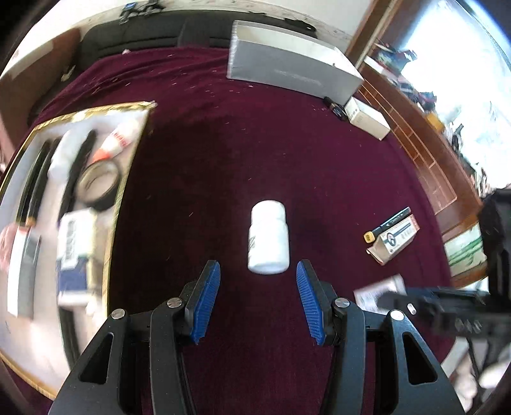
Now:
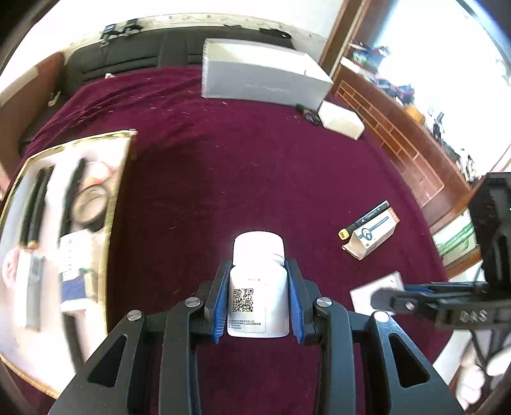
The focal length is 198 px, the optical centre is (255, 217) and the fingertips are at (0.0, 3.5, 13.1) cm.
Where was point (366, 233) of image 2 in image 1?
[391, 238]
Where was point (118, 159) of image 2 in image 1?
[133, 132]
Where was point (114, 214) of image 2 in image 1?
[123, 193]
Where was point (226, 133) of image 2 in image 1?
[252, 117]
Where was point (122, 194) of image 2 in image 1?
[134, 173]
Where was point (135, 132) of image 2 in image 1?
[154, 104]
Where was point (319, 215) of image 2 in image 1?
[345, 214]
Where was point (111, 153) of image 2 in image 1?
[125, 126]
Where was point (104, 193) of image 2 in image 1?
[114, 169]
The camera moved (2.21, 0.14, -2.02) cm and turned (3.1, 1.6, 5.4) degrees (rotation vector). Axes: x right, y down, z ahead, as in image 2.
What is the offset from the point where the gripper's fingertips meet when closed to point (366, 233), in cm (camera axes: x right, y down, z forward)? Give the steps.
Match in image 1: (391, 238)
Lens distortion: too large to triangulate
Estimated depth: about 23.8 cm
Right of the camera: about 15.0 cm
Down from the camera: about 2.2 cm
From the fingertips = (right, down, depth) - fingertips = (15.0, 2.2, 23.8) - (0.0, 3.5, 13.1) = (15.0, -1.3, 10.7) cm
Is that point where the fingertips would close? no
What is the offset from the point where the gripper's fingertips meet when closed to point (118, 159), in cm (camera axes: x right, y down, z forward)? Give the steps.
Match in image 1: (133, 132)
Lens distortion: too large to triangulate
Estimated depth: about 20.7 cm
Right of the camera: about -18.2 cm
Down from the camera: about -7.7 cm
From the fingertips = (right, down, depth) - fingertips = (-18.2, -7.7, 20.7) - (0.0, 3.5, 13.1) = (-18.2, -11.2, 7.6) cm
Is that point where the fingertips would close? no
